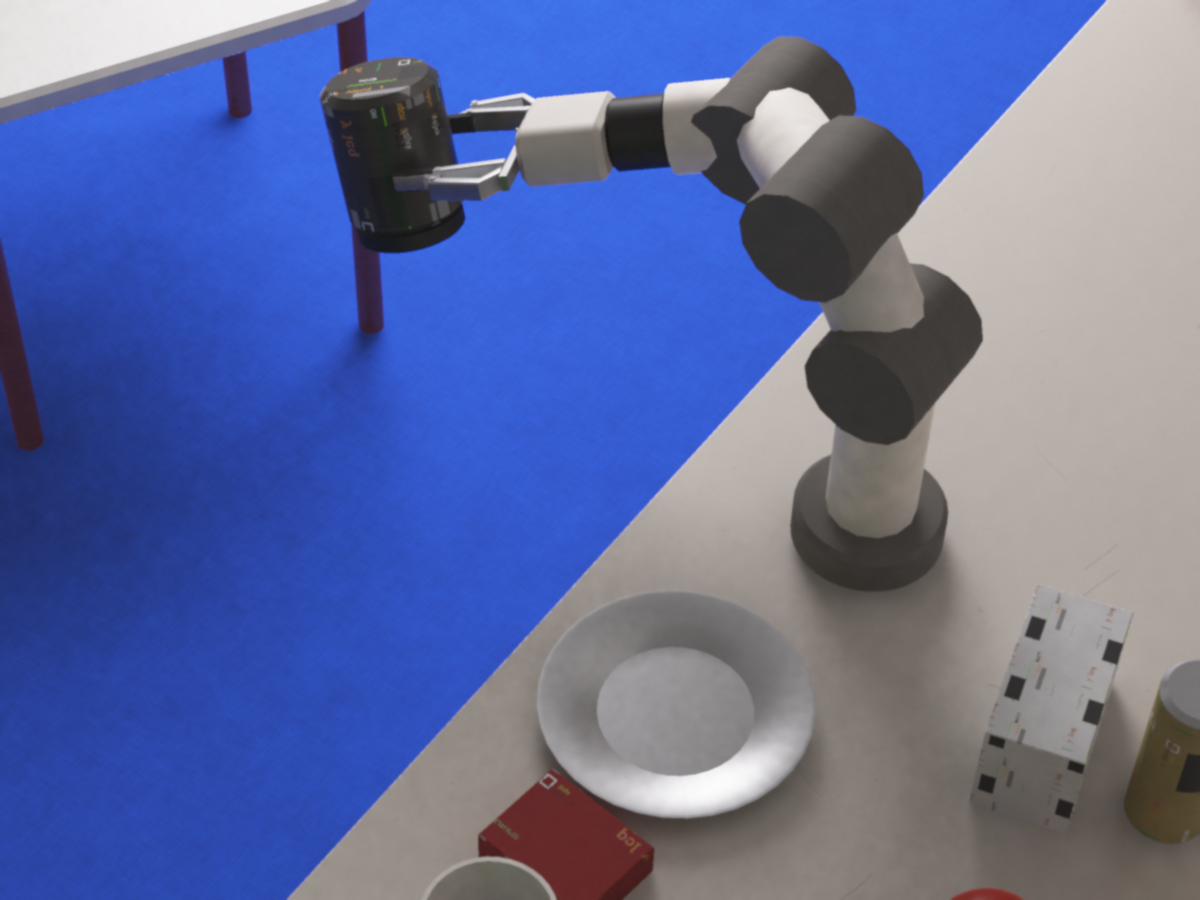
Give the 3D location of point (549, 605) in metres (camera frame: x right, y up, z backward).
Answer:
(-0.049, -0.152, -2.530)

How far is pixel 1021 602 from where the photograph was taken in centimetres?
178.1

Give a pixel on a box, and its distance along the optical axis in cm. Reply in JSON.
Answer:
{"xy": [1050, 708], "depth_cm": 162.5}

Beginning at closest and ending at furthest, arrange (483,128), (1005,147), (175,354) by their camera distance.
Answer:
(483,128), (1005,147), (175,354)

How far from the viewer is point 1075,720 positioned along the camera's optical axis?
5.313 ft

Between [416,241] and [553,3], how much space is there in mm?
1348

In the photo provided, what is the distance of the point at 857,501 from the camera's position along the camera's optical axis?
174.7 centimetres

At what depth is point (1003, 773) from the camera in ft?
5.367

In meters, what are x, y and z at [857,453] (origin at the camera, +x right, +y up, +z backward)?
(0.170, -0.002, -1.714)

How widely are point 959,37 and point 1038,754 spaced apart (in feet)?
5.419

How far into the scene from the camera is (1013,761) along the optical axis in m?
1.623

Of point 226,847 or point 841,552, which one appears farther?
point 226,847

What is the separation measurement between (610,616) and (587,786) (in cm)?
13.9

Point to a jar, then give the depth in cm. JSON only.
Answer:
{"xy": [385, 140], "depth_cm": 180.0}

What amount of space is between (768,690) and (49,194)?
4.771 ft

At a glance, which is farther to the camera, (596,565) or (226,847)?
(226,847)

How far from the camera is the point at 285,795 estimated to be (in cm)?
238.0

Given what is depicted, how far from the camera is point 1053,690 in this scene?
163.4 centimetres

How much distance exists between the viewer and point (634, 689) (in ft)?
5.647
